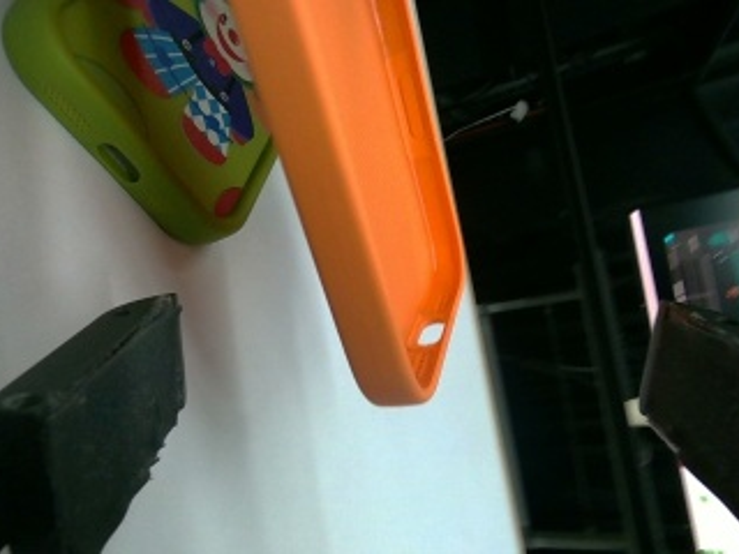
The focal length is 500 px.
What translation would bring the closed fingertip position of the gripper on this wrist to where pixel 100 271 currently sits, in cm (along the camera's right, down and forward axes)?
(-7.3, -0.8, 0.9)

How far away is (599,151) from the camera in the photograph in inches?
59.68

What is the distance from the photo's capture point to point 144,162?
12.6 centimetres

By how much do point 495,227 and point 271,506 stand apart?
55.32 inches

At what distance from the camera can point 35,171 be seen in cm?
11.2

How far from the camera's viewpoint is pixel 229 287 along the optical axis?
16.3 cm

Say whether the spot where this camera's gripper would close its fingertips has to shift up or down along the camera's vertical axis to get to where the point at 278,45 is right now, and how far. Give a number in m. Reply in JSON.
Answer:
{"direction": "up", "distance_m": 0.040}

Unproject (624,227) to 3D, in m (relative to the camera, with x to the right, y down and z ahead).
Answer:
(0.746, -0.145, 1.476)

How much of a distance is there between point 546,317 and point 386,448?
1432mm

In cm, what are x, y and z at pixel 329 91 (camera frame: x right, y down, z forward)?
(-0.6, -2.8, 7.6)

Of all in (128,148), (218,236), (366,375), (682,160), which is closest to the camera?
(366,375)

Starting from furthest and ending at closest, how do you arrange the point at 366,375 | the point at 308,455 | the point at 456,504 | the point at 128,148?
1. the point at 456,504
2. the point at 308,455
3. the point at 128,148
4. the point at 366,375

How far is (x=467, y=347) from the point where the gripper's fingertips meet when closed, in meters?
0.296

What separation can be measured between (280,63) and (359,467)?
0.182 m

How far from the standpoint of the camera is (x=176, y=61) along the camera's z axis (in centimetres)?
14.3

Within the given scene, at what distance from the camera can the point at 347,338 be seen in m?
0.095

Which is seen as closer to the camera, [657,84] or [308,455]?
[308,455]

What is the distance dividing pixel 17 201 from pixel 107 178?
0.082 feet

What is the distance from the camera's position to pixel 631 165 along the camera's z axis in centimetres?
147.1

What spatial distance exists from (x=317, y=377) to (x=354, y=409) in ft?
0.104

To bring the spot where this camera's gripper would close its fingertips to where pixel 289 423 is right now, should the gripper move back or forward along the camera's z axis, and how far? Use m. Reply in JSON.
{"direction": "forward", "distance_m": 0.065}

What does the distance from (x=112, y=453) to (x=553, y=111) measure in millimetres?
1131

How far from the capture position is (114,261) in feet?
0.413

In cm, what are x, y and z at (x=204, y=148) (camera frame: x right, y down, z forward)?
(-4.9, -3.8, 14.7)

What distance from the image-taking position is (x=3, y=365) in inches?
3.88

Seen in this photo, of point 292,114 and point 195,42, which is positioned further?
point 195,42

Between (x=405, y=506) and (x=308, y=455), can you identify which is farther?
(x=405, y=506)
